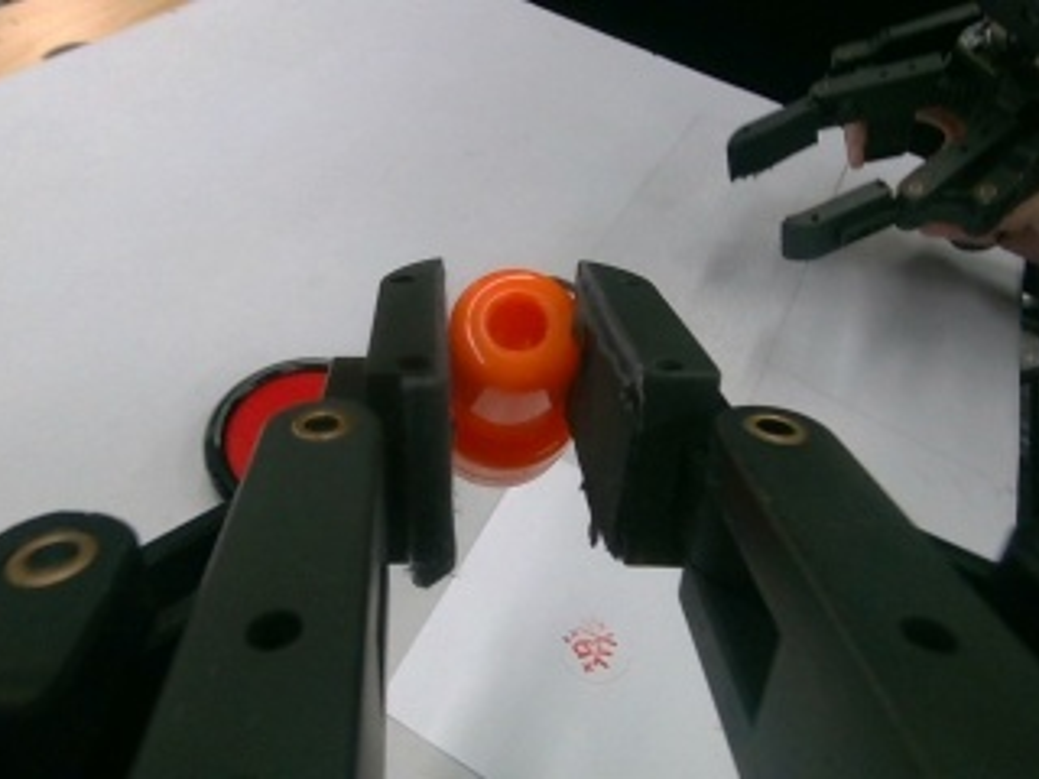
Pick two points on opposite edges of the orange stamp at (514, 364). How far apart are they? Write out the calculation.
Actual size ~ 3.3 cm
Edges: (514, 271), (514, 485)
Size in pixels = 485 - 271 = 214 px
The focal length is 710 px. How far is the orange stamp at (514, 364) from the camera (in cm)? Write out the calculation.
Depth = focal length * actual size / size in pixels = 710 * 3.3 / 214 = 10.9 cm
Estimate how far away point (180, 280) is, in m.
0.282
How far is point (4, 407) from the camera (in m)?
0.233
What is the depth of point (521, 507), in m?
0.241
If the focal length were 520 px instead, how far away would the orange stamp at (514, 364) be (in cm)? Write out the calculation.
Depth = focal length * actual size / size in pixels = 520 * 3.3 / 214 = 8.0 cm
